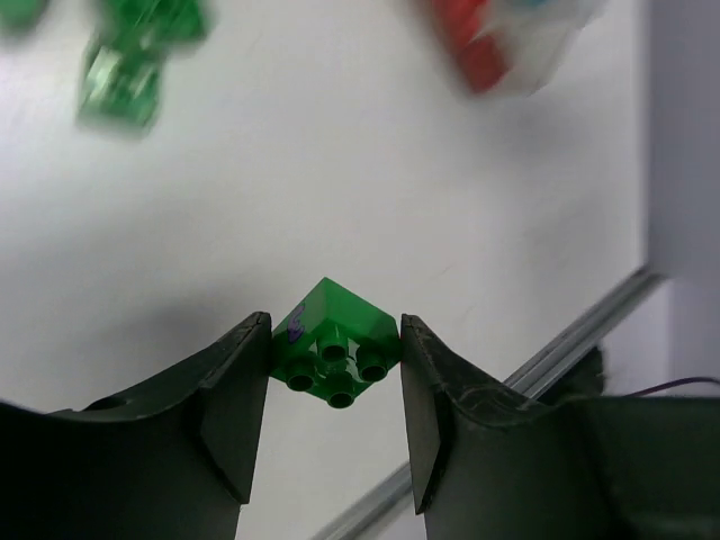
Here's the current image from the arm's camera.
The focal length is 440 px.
**closest to cam between pixel (78, 297) and pixel (279, 232)?**
pixel (78, 297)

**closest to cam between pixel (565, 357) and pixel (295, 514)?**
pixel (295, 514)

**closest to cam between pixel (551, 174) and pixel (188, 304)?**
pixel (188, 304)

**Give me the depth of pixel (239, 19).**
9.7 inches

**I want to know how far pixel (239, 19) is from pixel (565, 357).**
18.8 inches

